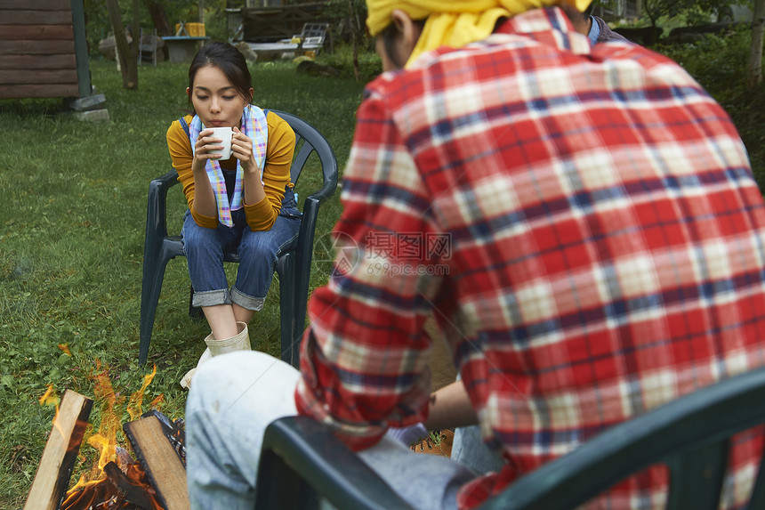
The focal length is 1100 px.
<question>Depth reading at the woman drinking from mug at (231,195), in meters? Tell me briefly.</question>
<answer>Maybe 3.0m.</answer>
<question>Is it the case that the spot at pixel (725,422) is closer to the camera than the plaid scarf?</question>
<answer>yep</answer>
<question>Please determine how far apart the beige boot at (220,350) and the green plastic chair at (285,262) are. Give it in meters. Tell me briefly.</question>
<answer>That's roughly 0.3m.</answer>
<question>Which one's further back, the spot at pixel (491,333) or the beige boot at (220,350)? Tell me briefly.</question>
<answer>It's the beige boot at (220,350).</answer>
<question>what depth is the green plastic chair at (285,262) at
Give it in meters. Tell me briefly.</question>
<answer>Approximately 2.9m.</answer>
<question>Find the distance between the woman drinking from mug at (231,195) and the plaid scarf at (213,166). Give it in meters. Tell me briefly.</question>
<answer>That's roughly 0.1m.</answer>
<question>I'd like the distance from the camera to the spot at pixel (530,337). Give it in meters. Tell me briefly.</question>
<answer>1.6m.</answer>
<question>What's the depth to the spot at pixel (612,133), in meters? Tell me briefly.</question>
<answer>Estimated at 1.7m.</answer>
